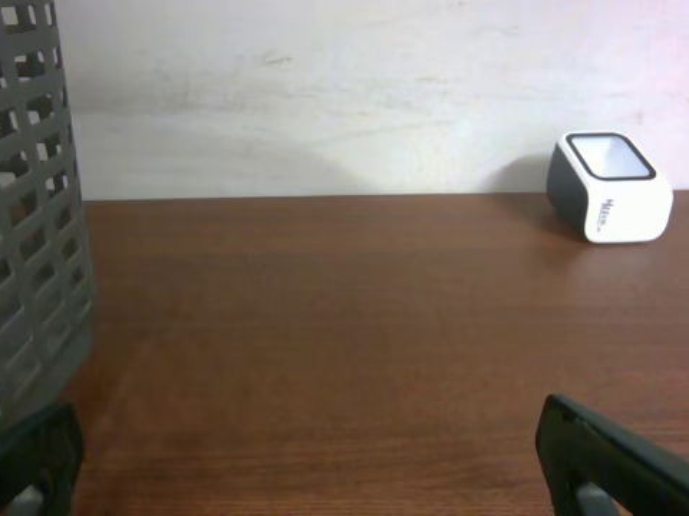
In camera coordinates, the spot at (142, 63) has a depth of 54.0 cm.
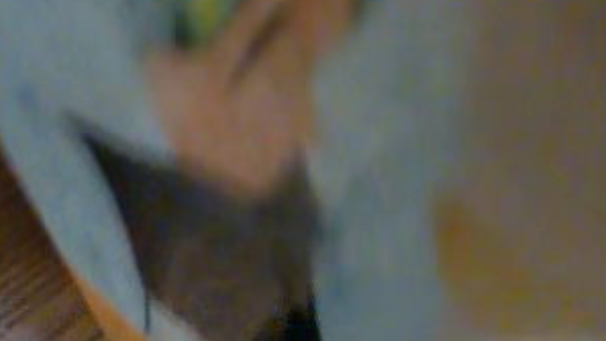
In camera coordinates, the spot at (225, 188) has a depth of 7.8 cm.
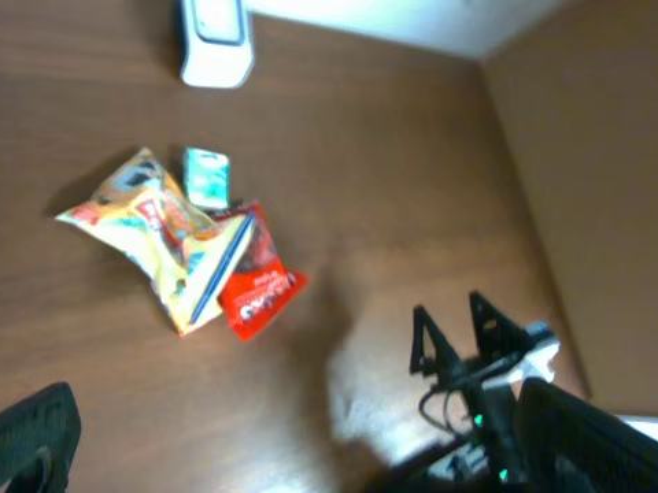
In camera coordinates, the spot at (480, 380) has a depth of 48.9 cm.
